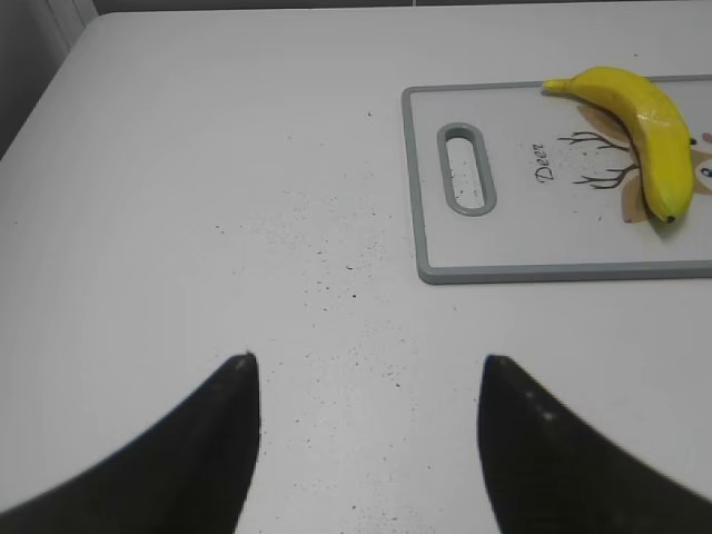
> How far to the side of the end effector does the board located at column 534, row 267 lie?
[A] 12.3 cm left
[B] 12.3 cm right
B
> What is the depth gap between the gripper fingertips and the board located at column 534, row 267, along the approach direction only?
[A] 15.7 cm
[B] 27.0 cm
B
